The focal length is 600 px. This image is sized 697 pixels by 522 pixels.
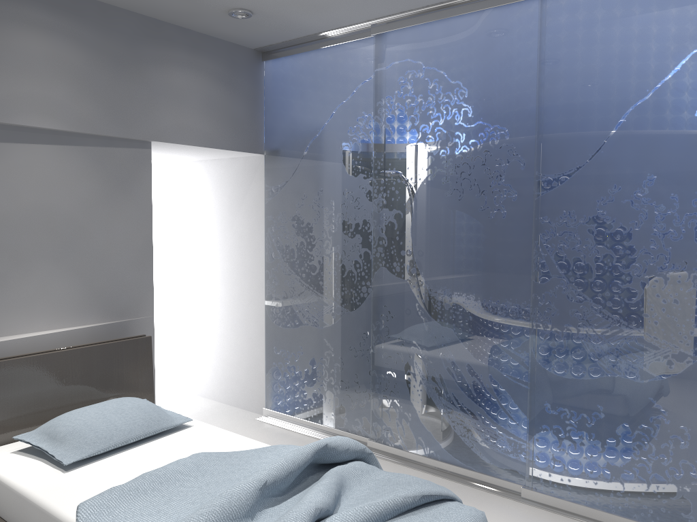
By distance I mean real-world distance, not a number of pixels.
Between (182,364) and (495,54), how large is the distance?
365 centimetres

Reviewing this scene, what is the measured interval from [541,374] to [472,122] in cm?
143

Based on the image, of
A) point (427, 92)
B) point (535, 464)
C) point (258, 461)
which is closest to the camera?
point (258, 461)

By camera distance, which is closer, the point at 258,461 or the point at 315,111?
the point at 258,461

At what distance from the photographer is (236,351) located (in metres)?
4.83

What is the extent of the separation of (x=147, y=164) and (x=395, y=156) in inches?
60.8

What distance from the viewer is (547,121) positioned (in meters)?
3.10

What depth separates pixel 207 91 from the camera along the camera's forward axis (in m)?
4.06

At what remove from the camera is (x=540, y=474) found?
3217mm

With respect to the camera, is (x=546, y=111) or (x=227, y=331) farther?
(x=227, y=331)

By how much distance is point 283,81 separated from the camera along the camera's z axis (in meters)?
4.32

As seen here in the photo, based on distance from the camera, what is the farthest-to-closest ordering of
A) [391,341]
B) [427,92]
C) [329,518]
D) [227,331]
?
[227,331], [391,341], [427,92], [329,518]

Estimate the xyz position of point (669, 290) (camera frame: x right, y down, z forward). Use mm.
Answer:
(1480, 137, 2784)

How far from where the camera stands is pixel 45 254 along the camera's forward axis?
3296 mm

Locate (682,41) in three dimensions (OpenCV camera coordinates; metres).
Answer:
(1.49, -0.98, 2.70)

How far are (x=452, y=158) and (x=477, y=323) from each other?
0.96 m

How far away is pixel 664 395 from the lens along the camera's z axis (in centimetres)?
282

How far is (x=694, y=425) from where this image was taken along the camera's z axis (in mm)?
2747

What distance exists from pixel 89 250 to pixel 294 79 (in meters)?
1.82

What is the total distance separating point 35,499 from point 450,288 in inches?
90.5

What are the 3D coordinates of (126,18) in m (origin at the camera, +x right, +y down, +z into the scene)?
(-1.31, -1.43, 3.56)

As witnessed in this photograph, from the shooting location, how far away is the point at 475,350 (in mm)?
3449
